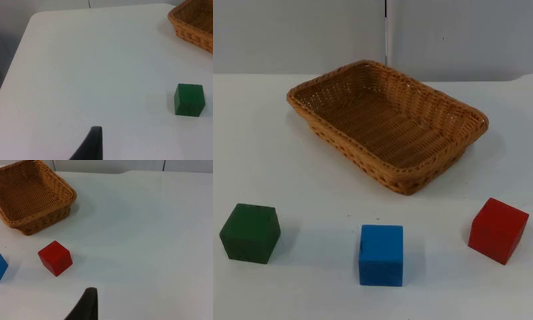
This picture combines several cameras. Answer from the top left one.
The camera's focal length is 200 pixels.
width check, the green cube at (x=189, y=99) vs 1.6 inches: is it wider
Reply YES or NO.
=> YES
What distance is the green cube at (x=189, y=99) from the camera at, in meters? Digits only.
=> 0.409
